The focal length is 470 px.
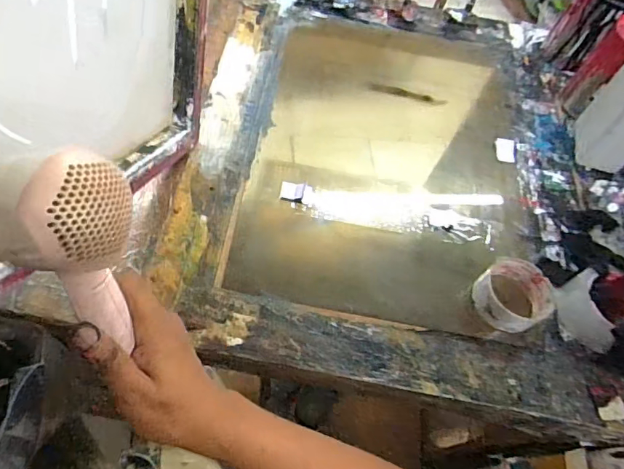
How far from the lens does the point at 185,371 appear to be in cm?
34.1

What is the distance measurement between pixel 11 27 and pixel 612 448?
0.782 m

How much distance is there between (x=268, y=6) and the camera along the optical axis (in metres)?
0.884

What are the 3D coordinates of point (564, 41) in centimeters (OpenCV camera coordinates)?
(44.4, -34.5, 86.8)

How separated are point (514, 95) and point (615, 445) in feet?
1.823

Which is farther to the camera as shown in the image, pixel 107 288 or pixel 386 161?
pixel 386 161

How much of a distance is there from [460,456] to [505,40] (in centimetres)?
75.5

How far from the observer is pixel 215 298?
0.577m

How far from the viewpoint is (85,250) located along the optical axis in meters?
0.239

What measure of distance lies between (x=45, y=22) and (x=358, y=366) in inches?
18.49

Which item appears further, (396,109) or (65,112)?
(396,109)

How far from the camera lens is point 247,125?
0.727m

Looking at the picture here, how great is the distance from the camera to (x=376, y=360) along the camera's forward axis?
0.573m

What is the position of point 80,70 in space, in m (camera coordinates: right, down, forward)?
(-0.222, -0.157, 0.429)

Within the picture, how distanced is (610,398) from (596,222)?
0.805ft

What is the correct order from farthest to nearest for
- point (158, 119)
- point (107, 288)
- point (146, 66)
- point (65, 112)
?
point (158, 119) → point (146, 66) → point (65, 112) → point (107, 288)

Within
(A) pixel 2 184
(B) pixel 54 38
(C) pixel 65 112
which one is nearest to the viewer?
(A) pixel 2 184

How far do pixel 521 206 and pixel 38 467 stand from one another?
1.083 meters

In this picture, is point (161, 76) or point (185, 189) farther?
point (185, 189)

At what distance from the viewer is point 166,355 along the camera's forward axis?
0.330 meters

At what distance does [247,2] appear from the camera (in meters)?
0.877

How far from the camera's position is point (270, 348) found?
0.560 m

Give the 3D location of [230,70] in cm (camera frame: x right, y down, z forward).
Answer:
(-14.0, -27.8, 78.0)
